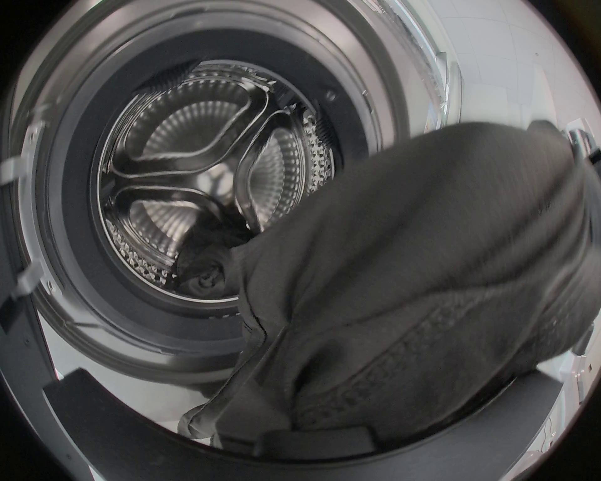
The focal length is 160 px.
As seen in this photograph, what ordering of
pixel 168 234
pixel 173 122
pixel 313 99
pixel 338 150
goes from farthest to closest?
pixel 168 234
pixel 173 122
pixel 338 150
pixel 313 99

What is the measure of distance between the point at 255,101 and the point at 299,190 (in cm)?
27.0

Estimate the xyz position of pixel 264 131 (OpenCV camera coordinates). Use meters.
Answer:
(-0.086, -0.263, 0.344)

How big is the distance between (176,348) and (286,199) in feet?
1.411

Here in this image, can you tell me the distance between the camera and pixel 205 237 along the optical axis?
0.338 m

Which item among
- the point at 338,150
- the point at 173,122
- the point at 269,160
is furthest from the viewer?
the point at 269,160

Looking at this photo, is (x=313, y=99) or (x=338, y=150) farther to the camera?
(x=338, y=150)

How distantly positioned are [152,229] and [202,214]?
124 millimetres

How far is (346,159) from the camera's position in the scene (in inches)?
7.14

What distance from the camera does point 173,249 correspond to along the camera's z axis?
34.0cm

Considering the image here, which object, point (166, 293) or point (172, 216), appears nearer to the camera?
point (166, 293)

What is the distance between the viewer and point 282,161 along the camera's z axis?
1.389 feet

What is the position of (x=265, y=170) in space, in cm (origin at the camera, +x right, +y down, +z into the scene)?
(-8.9, -18.4, 40.5)

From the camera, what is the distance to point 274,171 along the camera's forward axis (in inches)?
16.62

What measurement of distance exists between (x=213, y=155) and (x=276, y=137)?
0.571ft

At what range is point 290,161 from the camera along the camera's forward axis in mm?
434

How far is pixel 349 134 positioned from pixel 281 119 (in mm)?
305

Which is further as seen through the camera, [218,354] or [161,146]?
[161,146]

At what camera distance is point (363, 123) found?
5.06 inches

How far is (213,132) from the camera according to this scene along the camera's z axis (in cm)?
28.3

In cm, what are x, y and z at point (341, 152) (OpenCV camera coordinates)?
(5.2, -10.9, 18.3)

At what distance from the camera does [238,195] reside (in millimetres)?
374

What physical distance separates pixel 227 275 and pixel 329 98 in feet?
0.871
